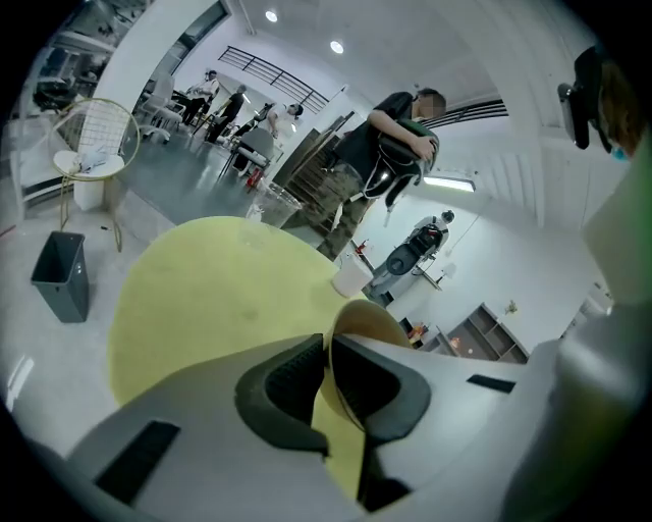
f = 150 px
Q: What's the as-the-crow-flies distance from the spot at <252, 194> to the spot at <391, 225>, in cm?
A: 315.6 centimetres
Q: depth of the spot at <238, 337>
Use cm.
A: 14.9 centimetres
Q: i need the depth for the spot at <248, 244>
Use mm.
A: 292 millimetres
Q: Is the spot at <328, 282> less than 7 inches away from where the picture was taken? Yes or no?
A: no
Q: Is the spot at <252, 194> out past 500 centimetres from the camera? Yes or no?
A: no
